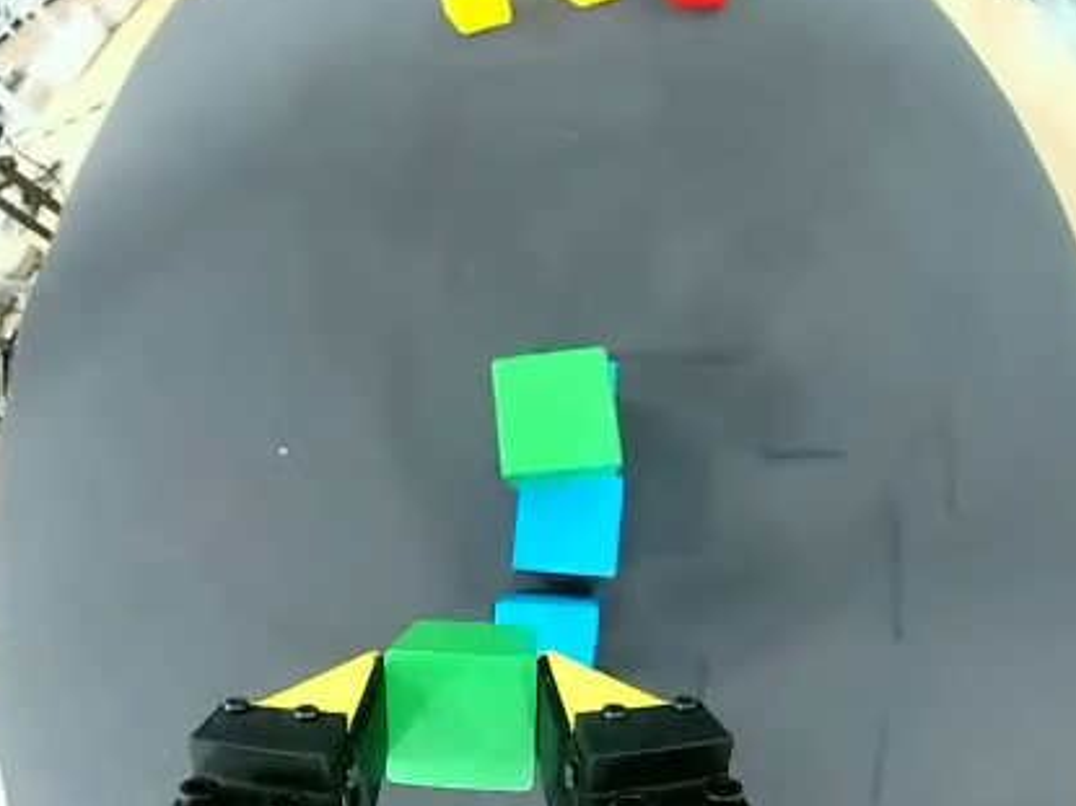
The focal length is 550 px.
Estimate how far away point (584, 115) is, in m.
0.215
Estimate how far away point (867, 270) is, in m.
0.181
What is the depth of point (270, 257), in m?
0.225
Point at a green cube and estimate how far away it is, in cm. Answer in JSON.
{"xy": [553, 400], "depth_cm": 13.3}
